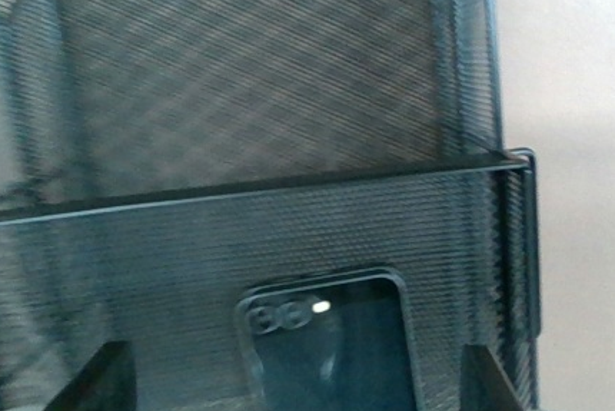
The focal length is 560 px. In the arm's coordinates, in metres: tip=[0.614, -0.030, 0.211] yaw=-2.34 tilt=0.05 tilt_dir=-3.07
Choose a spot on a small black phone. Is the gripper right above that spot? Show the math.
Small black phone: at (328, 340)
Going straight down, the gripper lands at: (306, 263)
Offset right in the image ~ 0.009 m
Offset up in the image ~ -0.034 m
Image right, in the arm's axes = (cos(yaw), sin(yaw)) = (cos(-2.34), sin(-2.34)) = (-0.696, -0.718)
Image up, in the arm's axes = (-sin(yaw), cos(yaw)) = (0.718, -0.696)
Move = offset right * image right + offset up * image up = 0.009 * (-0.696, -0.718) + (-0.034) * (0.718, -0.696) = (-0.031, 0.017) m
New position = tip + move = (0.614, -0.030) + (-0.031, 0.017) = (0.583, -0.013) m
Distance to move = sqrt((-0.031)**2 + 0.017**2) = 0.035 m
Lined up (within 0.02 m)? 0.035 >= 0.02, so no
